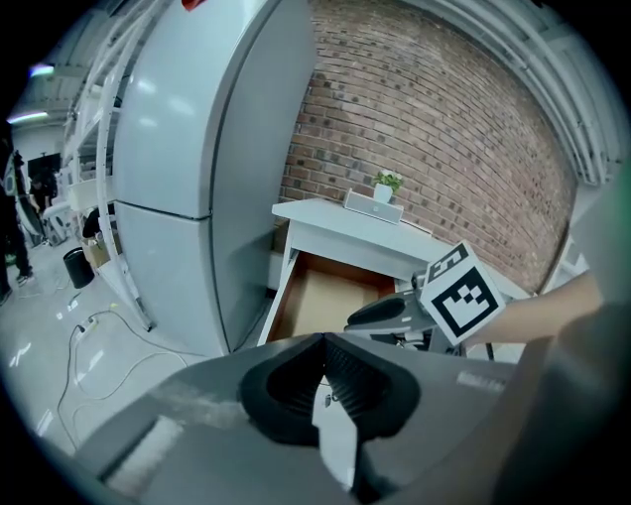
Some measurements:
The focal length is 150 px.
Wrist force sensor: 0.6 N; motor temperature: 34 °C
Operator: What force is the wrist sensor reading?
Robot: The wrist force sensor reads 0.6 N.
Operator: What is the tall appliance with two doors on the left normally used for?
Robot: Keeping food cold
Operator: Camera distance of the drawer near (324, 297), in cm? No need to be exact. Digits only.
Robot: 42
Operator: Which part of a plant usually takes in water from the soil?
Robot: The roots
Operator: Camera-to-spot at (350, 200) range, in cm? No need to be exact. Digits only.
Robot: 56
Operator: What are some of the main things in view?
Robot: Fridge, brick wall, white table, potted plant, cables, black bin
Operator: How far is the spot at (314, 237) from where the picture was taken, in cm? No need to be exact. Digits only.
Robot: 32
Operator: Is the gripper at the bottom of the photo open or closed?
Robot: It looks closed
